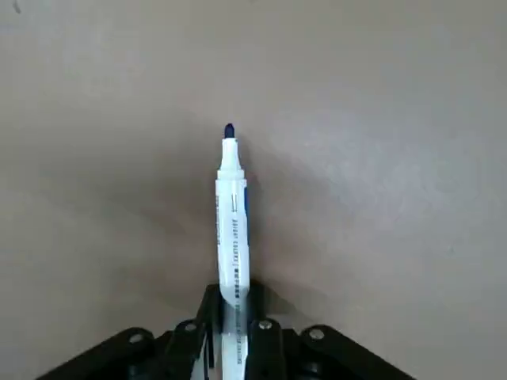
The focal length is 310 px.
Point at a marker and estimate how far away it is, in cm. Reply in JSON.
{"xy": [231, 214], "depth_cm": 13.3}
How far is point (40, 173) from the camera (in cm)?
15.9
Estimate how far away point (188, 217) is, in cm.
15.4
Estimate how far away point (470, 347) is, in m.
0.147
